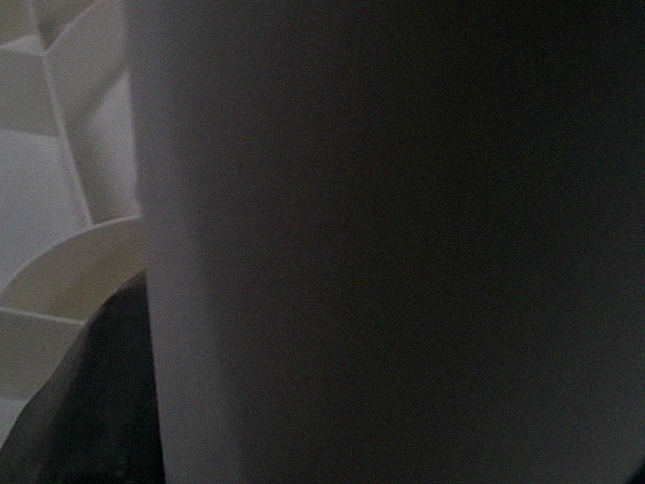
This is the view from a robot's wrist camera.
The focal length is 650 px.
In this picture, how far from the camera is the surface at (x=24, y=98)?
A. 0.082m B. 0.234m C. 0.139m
B. 0.234m
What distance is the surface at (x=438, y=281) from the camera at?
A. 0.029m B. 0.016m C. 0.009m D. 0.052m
D. 0.052m
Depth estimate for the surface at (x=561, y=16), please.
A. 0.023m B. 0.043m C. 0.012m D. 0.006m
B. 0.043m
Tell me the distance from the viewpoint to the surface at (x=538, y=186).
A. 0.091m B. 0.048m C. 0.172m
B. 0.048m
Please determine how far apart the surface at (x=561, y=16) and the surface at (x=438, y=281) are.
0.021m.
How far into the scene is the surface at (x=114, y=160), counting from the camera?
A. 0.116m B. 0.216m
B. 0.216m
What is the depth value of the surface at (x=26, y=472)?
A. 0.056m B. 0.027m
A. 0.056m
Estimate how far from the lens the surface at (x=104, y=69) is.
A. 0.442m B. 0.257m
B. 0.257m
